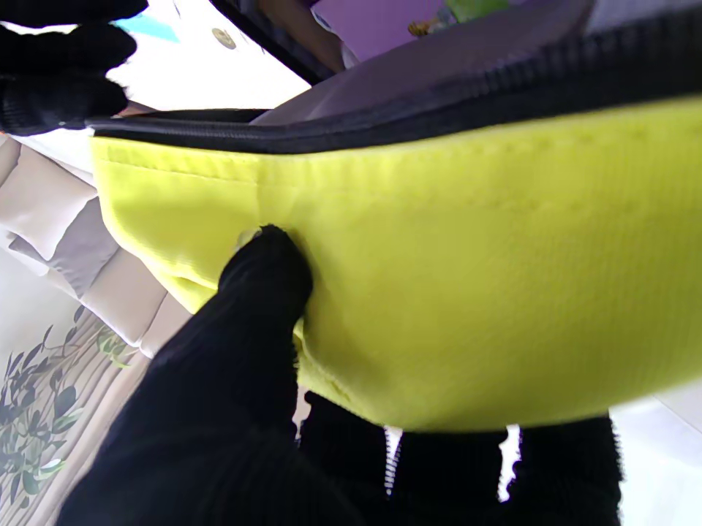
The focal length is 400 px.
| depth order pixel (89, 457) vs pixel (425, 283) - farther | Pixel (89, 457). |
| nearer the camera, pixel (135, 71) or pixel (92, 210) | Pixel (135, 71). |
| pixel (409, 304) camera depth | 9.3 cm. |
| measured depth of pixel (28, 462) | 63.1 cm. |
| pixel (203, 73) camera range | 49.1 cm. |
| Euclidean pixel (203, 73)–pixel (28, 462) | 67.0 cm. |
